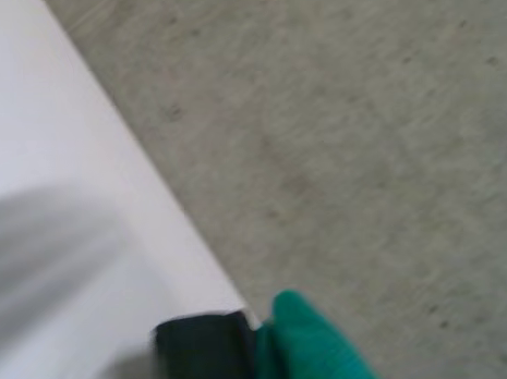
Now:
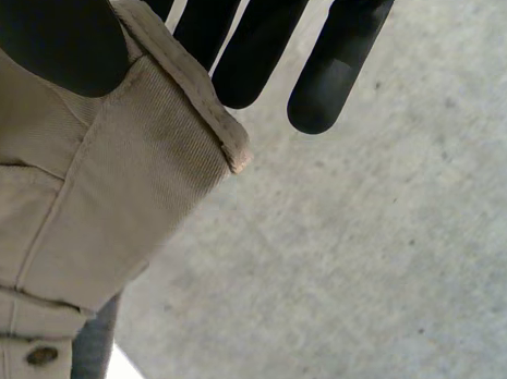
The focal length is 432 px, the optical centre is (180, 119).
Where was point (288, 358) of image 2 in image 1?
[414, 292]
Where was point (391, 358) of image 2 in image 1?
out of view
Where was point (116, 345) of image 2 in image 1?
[206, 248]
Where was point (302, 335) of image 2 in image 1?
[437, 268]
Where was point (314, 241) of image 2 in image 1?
[471, 156]
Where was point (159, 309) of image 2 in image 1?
[262, 215]
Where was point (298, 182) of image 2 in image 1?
[460, 81]
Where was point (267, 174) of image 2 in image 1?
[420, 68]
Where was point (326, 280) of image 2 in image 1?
[480, 206]
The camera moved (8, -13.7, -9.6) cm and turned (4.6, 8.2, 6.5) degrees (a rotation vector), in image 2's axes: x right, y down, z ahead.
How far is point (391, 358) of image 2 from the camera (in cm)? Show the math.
Match in image 1: out of view, so can't triangulate
Depth ≈ 64.9 cm
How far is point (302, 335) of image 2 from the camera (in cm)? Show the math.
Match in image 1: (437, 268)
Lens distortion: small
With the camera's turn undone = (437, 268) rotated by (-4.6, -8.2, -6.5) degrees = (381, 270)
Disparity in x = 381 - 302 = 79 px
Pixels from centre = 381 - 180 = 201 px
Depth = (focal length * move right - pixels from centre * move ahead) / disparity = (432 * 8 - 201 * (-9.6)) / 79 = (3456 - (-1929.6)) / 79 = 5385.6 / 79 = 68.2 cm
